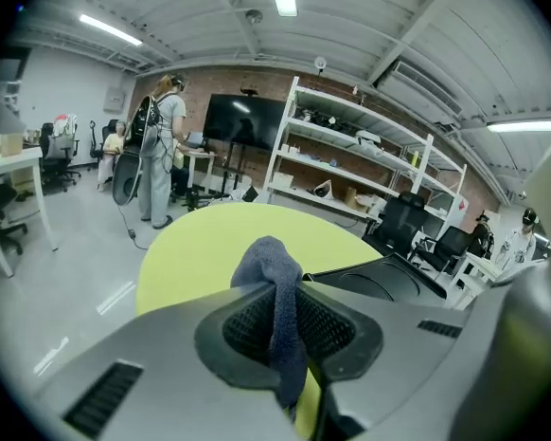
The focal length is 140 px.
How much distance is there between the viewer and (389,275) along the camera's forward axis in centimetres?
18.5

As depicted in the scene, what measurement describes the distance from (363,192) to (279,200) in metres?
1.514

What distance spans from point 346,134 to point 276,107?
101.4cm

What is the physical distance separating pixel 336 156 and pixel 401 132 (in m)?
1.081

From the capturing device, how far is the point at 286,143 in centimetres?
218.3

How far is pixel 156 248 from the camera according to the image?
0.219 meters

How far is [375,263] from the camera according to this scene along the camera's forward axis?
0.211 m

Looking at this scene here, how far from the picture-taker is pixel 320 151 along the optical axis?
2182 millimetres

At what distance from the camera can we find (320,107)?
1.716m

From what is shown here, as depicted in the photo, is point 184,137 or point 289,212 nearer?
point 289,212

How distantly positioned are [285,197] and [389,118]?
244.9 centimetres

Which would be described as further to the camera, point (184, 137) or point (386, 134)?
point (184, 137)

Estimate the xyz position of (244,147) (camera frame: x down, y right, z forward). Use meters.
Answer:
(-1.124, -0.488, 2.048)

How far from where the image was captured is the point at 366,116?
1429 mm

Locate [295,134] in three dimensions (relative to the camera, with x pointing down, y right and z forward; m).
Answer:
(-1.430, 0.324, 2.125)

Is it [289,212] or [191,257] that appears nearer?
[191,257]

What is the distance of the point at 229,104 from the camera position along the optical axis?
5.713 ft

